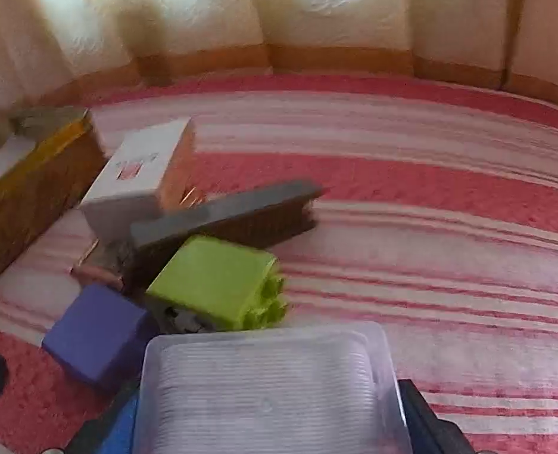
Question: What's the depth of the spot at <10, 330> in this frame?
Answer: 6.0 inches.

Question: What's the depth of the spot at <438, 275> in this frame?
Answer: 6.2 inches.

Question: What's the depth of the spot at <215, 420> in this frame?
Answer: 3.6 inches.

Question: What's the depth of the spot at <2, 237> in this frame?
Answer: 7.3 inches.

